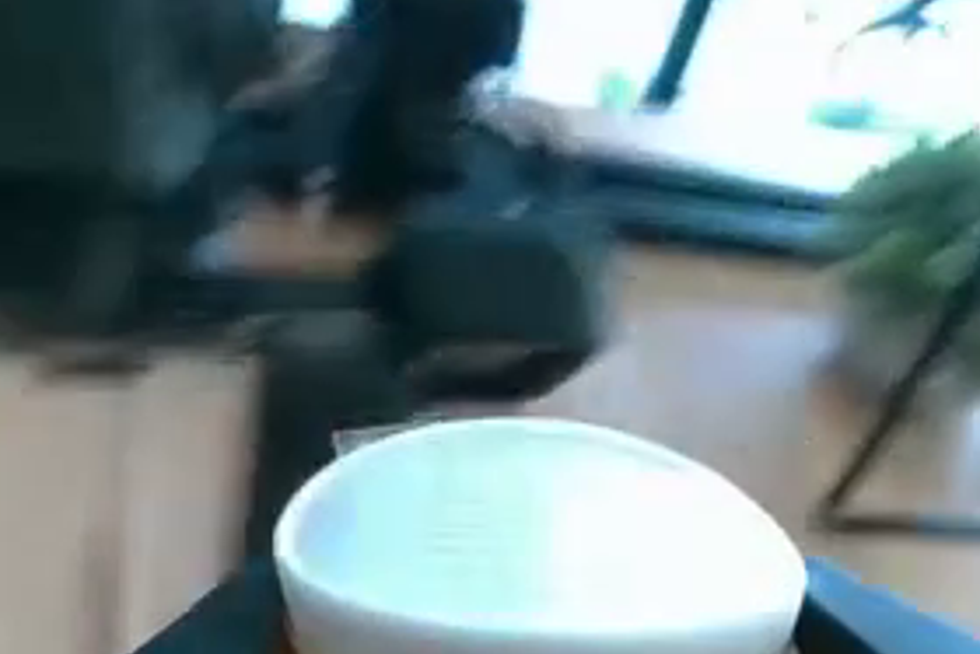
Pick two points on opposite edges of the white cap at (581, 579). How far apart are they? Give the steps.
Physical span ≈ 4.3 cm
Endpoints: (276, 529), (797, 616)
Apparent span = √((797 - 276)² + (616 - 529)²) = 528 px
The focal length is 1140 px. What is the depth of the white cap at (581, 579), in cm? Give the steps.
Distance from the camera = focal length × physical span / apparent span = 1140 × 4.3 / 528 = 9.3 cm
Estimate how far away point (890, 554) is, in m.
0.484
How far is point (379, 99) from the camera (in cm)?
56.5
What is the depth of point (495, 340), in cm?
20.0
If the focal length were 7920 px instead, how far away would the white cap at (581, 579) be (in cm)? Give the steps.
Distance from the camera = focal length × physical span / apparent span = 7920 × 4.3 / 528 = 64.5 cm
